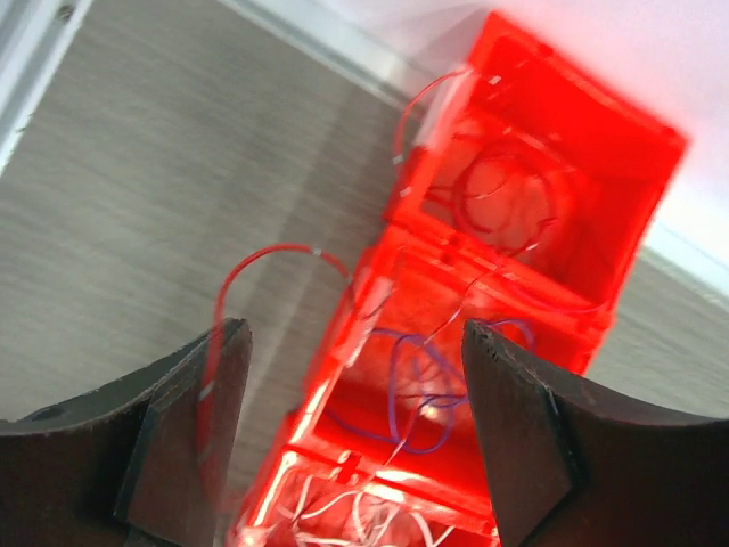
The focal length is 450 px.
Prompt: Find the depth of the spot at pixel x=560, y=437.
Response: 7.8 centimeters from the camera.

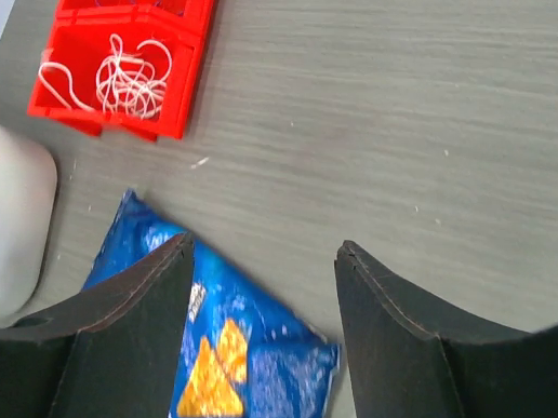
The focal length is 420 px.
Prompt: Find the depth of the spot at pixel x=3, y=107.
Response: 60.5 centimeters from the camera.

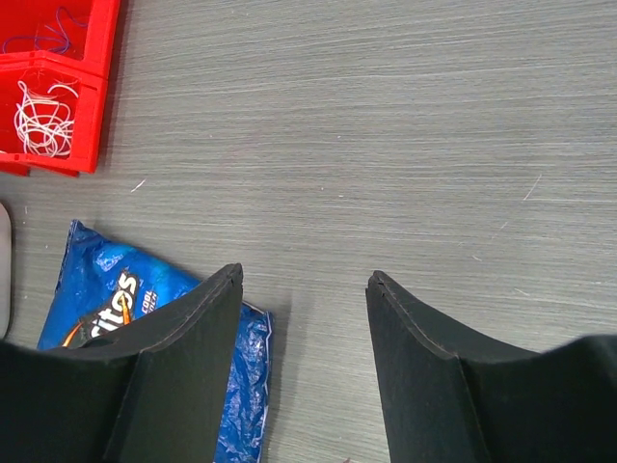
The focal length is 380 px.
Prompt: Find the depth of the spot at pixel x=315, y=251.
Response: 38.9 centimeters from the camera.

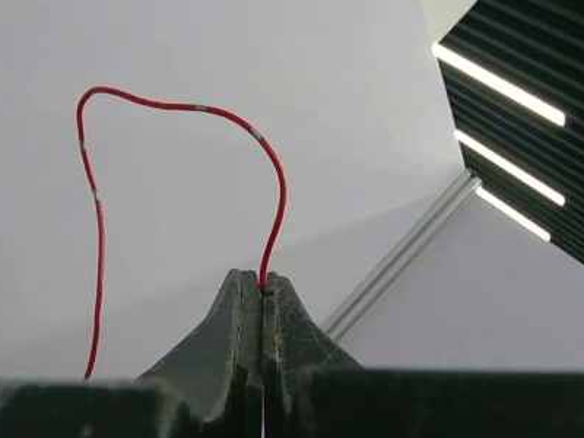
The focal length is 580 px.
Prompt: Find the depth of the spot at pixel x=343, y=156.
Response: 69.6 centimeters from the camera.

